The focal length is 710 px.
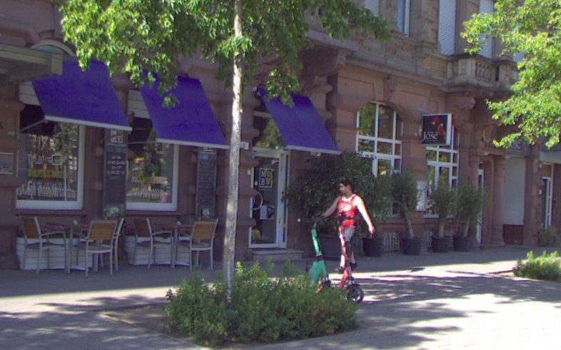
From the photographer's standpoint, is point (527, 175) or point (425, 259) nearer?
point (425, 259)

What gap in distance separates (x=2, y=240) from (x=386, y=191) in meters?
8.61

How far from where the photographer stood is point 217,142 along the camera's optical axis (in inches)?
513

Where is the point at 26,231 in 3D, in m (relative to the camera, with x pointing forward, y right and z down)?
(10.97, -4.09, 0.86)

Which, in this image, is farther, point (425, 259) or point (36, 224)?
point (425, 259)

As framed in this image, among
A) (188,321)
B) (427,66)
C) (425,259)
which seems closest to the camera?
(188,321)

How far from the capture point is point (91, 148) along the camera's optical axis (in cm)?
1230

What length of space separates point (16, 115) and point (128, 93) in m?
2.42

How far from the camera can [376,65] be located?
17612 mm

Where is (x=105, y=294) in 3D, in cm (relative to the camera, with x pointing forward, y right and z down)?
(903, -229, 150)

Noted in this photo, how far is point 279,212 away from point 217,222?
3449 mm

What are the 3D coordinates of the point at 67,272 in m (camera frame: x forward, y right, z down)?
(10.76, -3.34, 1.47)

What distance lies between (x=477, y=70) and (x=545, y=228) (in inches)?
304

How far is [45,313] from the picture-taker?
24.7 feet

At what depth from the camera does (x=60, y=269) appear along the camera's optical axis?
11.2m

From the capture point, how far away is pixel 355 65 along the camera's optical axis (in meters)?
17.3

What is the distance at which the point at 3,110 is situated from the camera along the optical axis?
1098 cm

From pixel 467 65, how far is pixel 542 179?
690cm

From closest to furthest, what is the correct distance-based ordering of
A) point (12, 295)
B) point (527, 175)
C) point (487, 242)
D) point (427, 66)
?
point (12, 295)
point (427, 66)
point (487, 242)
point (527, 175)

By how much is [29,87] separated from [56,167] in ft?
4.84

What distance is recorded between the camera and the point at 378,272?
13514 mm

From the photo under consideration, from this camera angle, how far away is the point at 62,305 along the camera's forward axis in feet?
26.3

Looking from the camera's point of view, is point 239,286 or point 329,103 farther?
point 329,103
